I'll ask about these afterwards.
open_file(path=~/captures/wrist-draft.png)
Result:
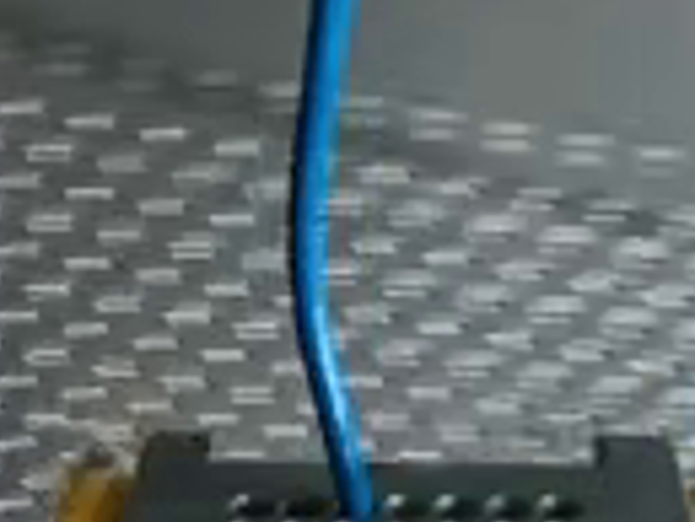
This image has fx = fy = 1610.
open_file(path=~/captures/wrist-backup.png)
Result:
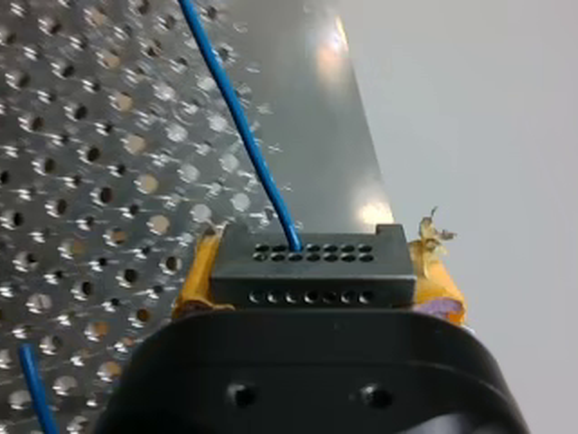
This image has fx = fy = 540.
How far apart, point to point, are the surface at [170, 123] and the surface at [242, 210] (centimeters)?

5.3

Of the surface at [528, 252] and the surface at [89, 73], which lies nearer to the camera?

surface at [89, 73]

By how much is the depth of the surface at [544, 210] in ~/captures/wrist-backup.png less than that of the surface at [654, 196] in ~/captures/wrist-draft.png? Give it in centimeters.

13.6

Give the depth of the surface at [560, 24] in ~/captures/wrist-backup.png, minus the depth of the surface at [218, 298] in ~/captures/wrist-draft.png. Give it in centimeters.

-16.6

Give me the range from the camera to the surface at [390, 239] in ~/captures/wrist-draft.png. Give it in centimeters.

44.3

